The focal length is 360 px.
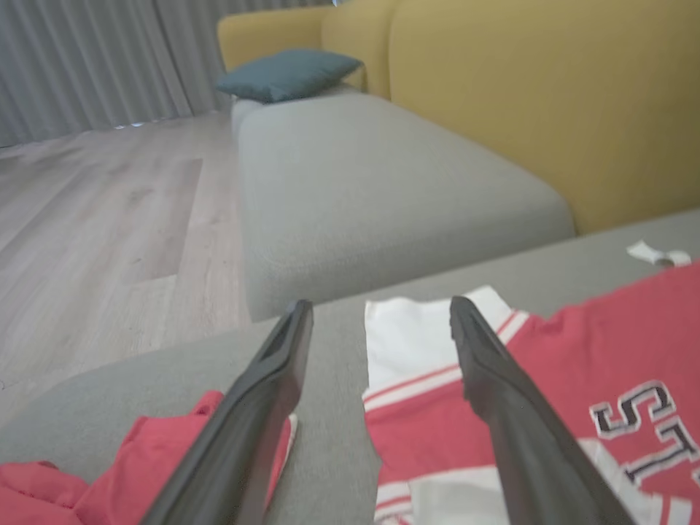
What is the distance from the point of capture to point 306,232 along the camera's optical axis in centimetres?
54.5

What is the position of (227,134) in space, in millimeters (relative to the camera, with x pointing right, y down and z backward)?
(-834, -875, -2536)

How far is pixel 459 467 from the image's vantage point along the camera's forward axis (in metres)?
0.209

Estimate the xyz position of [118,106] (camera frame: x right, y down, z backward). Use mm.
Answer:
(-1905, -1285, -3083)

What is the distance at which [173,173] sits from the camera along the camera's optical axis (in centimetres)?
195.0

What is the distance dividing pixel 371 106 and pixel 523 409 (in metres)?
1.229

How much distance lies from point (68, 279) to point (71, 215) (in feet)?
1.970

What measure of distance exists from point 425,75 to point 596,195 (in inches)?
28.72

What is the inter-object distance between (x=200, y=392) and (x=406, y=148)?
62.8 centimetres

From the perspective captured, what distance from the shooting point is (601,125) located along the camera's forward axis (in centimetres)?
54.8

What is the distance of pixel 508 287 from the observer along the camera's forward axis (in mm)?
354

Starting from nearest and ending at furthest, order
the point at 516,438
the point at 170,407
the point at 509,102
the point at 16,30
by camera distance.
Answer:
the point at 516,438 < the point at 170,407 < the point at 509,102 < the point at 16,30

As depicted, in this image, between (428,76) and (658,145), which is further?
(428,76)

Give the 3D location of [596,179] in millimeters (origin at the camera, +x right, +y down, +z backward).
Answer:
(425, -145, -583)

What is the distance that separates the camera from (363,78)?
1.663 m

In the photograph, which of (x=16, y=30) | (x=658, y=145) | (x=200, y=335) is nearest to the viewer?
(x=658, y=145)

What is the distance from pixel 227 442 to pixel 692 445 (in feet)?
0.914

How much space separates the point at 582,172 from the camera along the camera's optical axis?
1.971 ft

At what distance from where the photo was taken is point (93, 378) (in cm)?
35.2

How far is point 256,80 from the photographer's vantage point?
1.463 metres

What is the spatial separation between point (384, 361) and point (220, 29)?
2.736 metres

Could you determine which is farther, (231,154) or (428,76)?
(231,154)

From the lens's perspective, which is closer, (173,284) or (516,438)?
(516,438)
